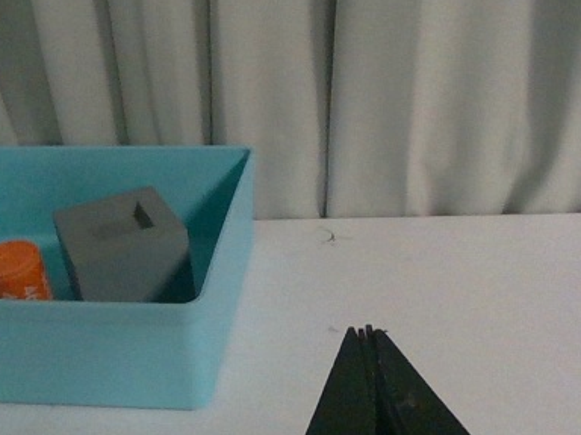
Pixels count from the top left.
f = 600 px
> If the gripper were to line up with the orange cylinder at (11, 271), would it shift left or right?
Looks like left.
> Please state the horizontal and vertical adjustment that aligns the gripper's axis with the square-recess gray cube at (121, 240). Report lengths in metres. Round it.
You'd move 0.14 m to the left and 0.19 m down.
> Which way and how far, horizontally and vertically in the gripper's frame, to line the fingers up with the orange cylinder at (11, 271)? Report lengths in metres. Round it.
The alignment correction needed for the orange cylinder at (11, 271) in gripper coordinates is 0.22 m to the left and 0.20 m down.
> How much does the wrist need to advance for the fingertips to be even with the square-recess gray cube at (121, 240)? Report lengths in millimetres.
It's 321 mm.
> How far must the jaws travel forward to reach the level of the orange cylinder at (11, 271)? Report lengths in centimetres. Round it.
29 cm along the approach axis.
